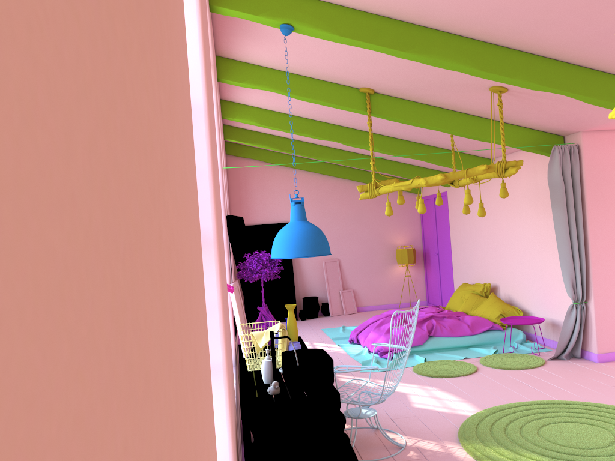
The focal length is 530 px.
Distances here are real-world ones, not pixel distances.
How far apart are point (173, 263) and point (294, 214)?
12.9ft

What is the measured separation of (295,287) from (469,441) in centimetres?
800

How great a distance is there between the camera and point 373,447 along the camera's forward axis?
4.61 metres

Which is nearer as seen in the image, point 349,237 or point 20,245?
point 20,245

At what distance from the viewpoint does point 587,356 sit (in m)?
6.91

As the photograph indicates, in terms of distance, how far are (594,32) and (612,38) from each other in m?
0.18

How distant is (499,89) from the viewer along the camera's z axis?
227 inches

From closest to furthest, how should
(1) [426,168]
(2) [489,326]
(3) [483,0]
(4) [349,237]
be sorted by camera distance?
(3) [483,0] → (2) [489,326] → (1) [426,168] → (4) [349,237]

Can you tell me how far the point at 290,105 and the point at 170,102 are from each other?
24.8 feet

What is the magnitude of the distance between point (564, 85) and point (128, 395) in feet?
17.6

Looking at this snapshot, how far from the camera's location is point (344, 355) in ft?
26.7

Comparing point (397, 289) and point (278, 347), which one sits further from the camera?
point (397, 289)

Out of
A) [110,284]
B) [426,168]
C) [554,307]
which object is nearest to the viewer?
[110,284]

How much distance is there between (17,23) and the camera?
0.20 metres

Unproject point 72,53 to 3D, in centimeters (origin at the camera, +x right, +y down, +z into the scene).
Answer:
(-12, -9, 27)

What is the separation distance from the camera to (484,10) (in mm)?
4225

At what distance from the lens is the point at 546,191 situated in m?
7.56

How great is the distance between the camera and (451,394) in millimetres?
5905

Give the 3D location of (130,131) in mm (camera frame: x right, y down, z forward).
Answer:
(-135, -80, 407)

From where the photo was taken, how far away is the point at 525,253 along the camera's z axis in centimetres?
821

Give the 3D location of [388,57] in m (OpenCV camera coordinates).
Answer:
(0.85, -1.86, 5.53)

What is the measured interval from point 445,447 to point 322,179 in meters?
8.51

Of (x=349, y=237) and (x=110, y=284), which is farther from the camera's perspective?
(x=349, y=237)
